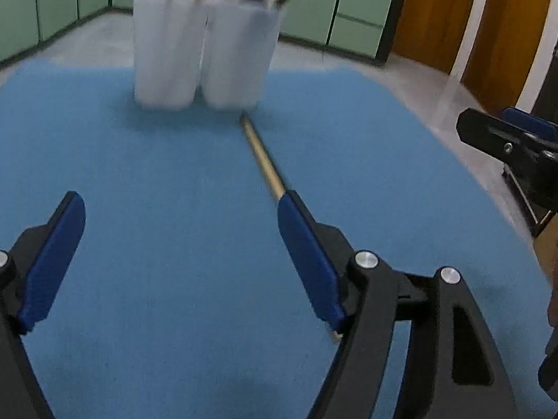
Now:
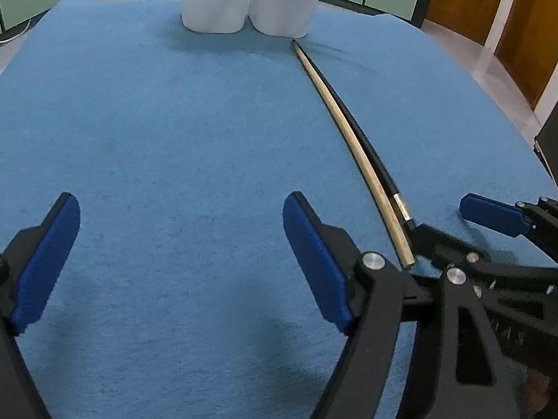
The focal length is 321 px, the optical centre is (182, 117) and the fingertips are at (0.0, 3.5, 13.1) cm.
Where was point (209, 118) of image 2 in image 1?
[155, 200]
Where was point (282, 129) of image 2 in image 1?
[224, 211]
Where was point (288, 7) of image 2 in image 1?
[236, 82]
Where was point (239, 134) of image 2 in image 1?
[183, 216]
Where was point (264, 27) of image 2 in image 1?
[213, 100]
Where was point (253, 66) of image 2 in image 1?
[201, 144]
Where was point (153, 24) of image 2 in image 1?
[107, 97]
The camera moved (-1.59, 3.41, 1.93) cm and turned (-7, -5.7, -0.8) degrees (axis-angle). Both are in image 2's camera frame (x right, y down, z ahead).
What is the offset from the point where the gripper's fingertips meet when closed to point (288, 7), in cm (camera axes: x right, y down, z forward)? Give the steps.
Same point in image 1: (236, 82)
Lens distortion: too large to triangulate
Estimated depth ≈ 29.7 cm
Right of the camera ≈ 10.7 cm
Down from the camera ≈ -11.1 cm
Offset = (right, down, depth) - fingertips = (10.7, -11.1, 29.7) - (0.0, 3.5, 13.1) = (10.7, -14.6, 16.6) cm
Is that point where the fingertips would close? no
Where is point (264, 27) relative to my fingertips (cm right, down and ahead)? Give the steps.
Same point in image 1: (213, 100)
Lens distortion: too large to triangulate
Estimated depth ≈ 32.1 cm
Right of the camera ≈ 8.7 cm
Down from the camera ≈ -9.5 cm
Offset = (right, down, depth) - fingertips = (8.7, -9.5, 32.1) - (0.0, 3.5, 13.1) = (8.7, -13.0, 19.0) cm
Is that point where the fingertips would close? no
